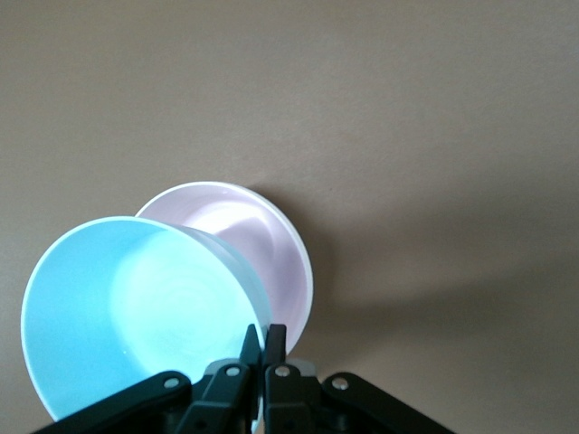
Q1. The surface at (122, 108): how much farther than the surface at (536, 229)?
a: 0.054 m b: 0.028 m c: 0.106 m d: 0.014 m
A1. a

Q2. Compute the depth of the surface at (379, 109) in camera coordinates.
a: 0.051 m b: 0.107 m c: 0.024 m d: 0.227 m
A2. d

Q3. What's the depth of the surface at (107, 75) in this frame?
a: 0.168 m b: 0.267 m
A3. b

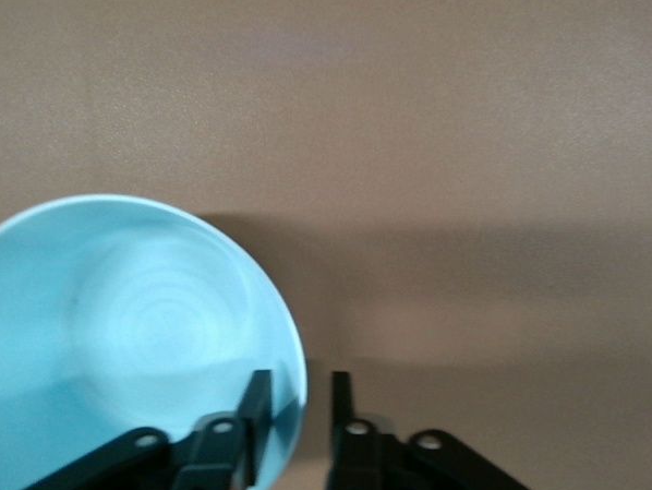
Q4. The surface at (63, 31): how much farther than the surface at (336, 454)?
a: 0.039 m b: 0.018 m c: 0.026 m d: 0.059 m
A4. d

Q5. Compute the depth of the surface at (429, 183) in camera coordinates.
a: 0.423 m b: 0.267 m c: 0.168 m d: 0.670 m
A5. c

Q6. What's the depth of the surface at (267, 444) in this frame?
a: 0.148 m b: 0.231 m
A6. a

